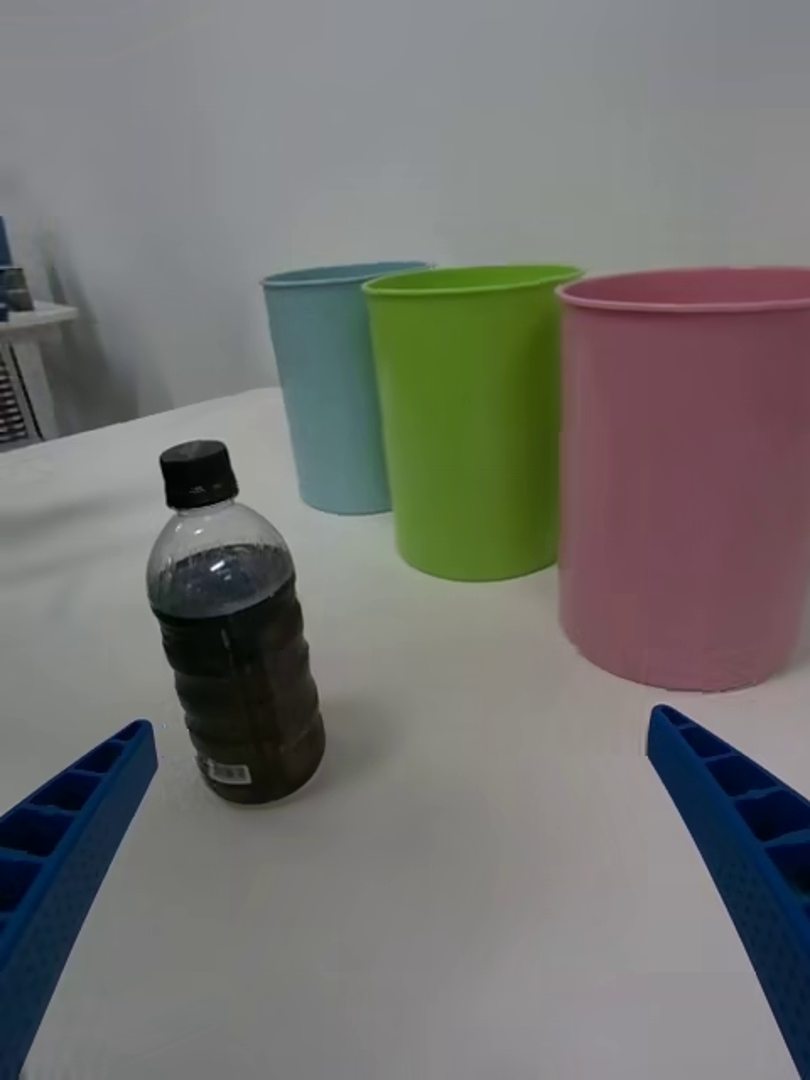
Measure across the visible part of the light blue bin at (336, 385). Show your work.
Actual size ≈ 26.5 cm
Opposite edges: (344, 265), (344, 515)
Size in the image = 515 - 265 = 250 px
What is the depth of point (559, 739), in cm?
36.6
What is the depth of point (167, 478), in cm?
28.4
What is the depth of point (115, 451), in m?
0.91
